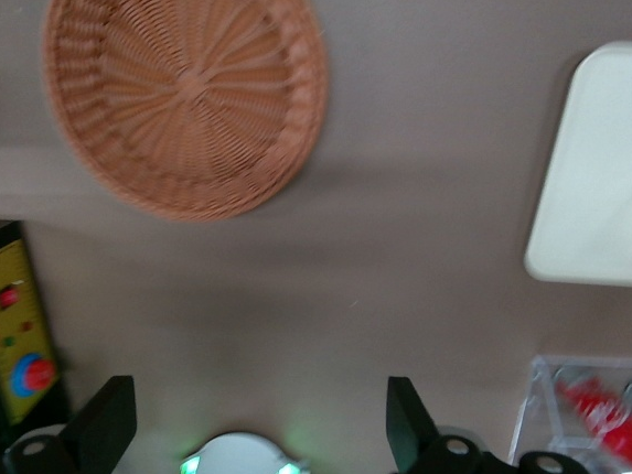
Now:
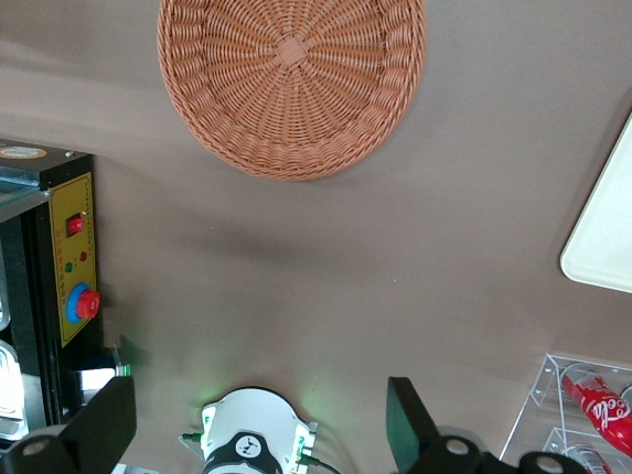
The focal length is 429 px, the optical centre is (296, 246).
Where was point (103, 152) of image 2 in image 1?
[30, 217]
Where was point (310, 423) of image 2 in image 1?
[301, 460]
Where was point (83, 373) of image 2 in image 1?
hidden
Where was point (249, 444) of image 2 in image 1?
out of view
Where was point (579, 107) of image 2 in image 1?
[511, 93]
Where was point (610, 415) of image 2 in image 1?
[608, 421]
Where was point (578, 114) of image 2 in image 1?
[511, 100]
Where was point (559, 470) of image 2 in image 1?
on the gripper
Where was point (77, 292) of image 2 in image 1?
[24, 364]
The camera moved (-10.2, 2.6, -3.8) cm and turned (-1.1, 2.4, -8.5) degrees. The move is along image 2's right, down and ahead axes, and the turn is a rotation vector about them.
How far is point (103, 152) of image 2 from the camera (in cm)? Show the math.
In image 1: (30, 217)
Lens distortion: small
Without the rotation = (30, 217) rotated by (1.1, -2.4, 8.5) degrees = (12, 166)
Disparity in x = 12 - 103 = -91 px
Pixels from centre = 12 - 296 = -284 px
Depth = (focal length * move right - pixels from centre * move ahead) / disparity = (429 * (-10.2) - (-284) * (-3.8)) / (-91) = (-4375.8 - 1079.2) / (-91) = -5455 / (-91) = 59.9 cm
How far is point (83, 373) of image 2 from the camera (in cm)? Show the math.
In image 1: hidden, so can't triangulate
Estimated depth ≈ 65.5 cm
